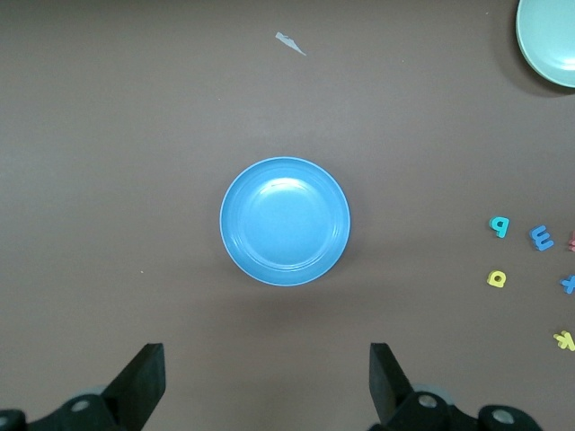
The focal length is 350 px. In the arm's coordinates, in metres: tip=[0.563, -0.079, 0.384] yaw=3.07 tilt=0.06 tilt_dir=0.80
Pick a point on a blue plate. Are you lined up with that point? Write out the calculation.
Blue plate: at (284, 215)
Spot straight below the gripper: (293, 225)
Gap right in the picture ≈ -0.014 m
Gap up in the picture ≈ 0.017 m
Picture right, in the arm's axes = (cos(yaw), sin(yaw)) = (cos(3.07), sin(3.07)) = (-0.997, 0.072)
Picture up, in the arm's axes = (-sin(yaw), cos(yaw)) = (-0.072, -0.997)
Move = gap right * picture right + gap up * picture up = -0.014 * (-0.997, 0.072) + 0.017 * (-0.072, -0.997) = (0.013, -0.018) m
New position = tip + move = (0.563, -0.079) + (0.013, -0.018) = (0.576, -0.097) m
Distance to move = sqrt(0.013^2 + (-0.018)^2) = 0.022 m
Lined up (within 0.02 m)? 0.022 >= 0.02, so no
